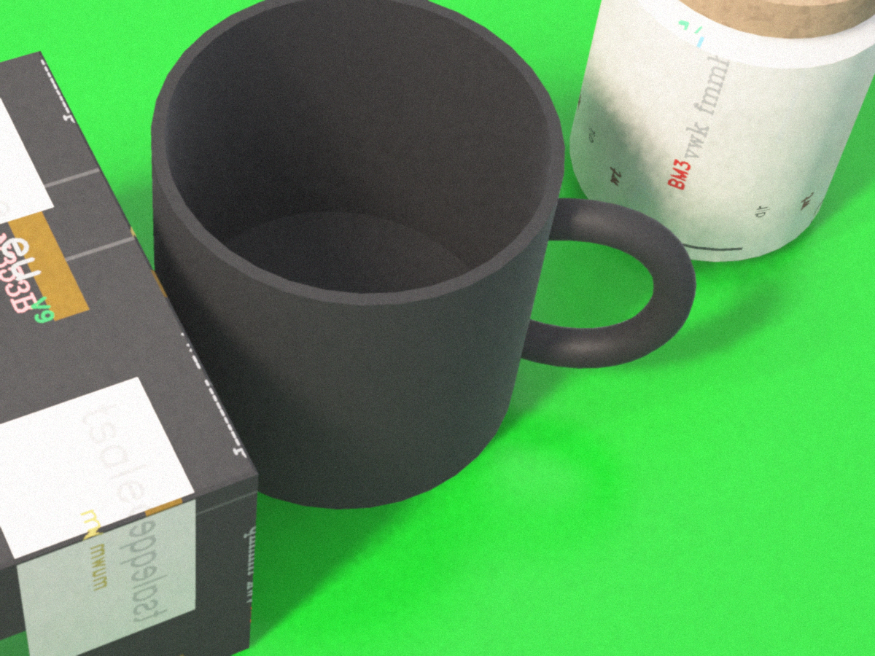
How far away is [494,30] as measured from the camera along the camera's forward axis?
1.925 feet

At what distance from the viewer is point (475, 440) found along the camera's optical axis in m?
0.492

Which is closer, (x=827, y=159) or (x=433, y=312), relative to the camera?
(x=433, y=312)

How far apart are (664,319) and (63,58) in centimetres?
19.5

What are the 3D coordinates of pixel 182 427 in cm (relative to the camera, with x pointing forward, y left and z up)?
(40.6, 5.1, -2.0)

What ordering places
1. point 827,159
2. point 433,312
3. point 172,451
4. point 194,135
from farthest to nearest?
point 827,159 → point 194,135 → point 433,312 → point 172,451

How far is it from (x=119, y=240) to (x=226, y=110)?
6.5 cm

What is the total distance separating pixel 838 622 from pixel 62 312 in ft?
0.657

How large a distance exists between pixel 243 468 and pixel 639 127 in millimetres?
160

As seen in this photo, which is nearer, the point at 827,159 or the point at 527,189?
the point at 527,189

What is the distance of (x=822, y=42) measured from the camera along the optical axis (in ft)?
1.566

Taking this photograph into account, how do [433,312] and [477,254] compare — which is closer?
[433,312]

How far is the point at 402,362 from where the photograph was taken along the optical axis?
44.1 centimetres

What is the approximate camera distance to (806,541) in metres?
0.497

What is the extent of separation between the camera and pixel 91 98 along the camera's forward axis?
557 millimetres

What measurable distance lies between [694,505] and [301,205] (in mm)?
129

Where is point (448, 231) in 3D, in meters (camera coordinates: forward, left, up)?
(0.528, -0.003, 0.025)

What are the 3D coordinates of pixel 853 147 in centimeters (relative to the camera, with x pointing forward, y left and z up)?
(57.4, -11.8, 5.1)

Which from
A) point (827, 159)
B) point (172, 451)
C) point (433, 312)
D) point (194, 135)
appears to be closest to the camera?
point (172, 451)

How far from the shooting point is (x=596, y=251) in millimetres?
543

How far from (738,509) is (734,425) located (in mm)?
25

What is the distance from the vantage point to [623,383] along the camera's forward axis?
51.9cm

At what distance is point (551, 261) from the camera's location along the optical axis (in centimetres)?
54.0
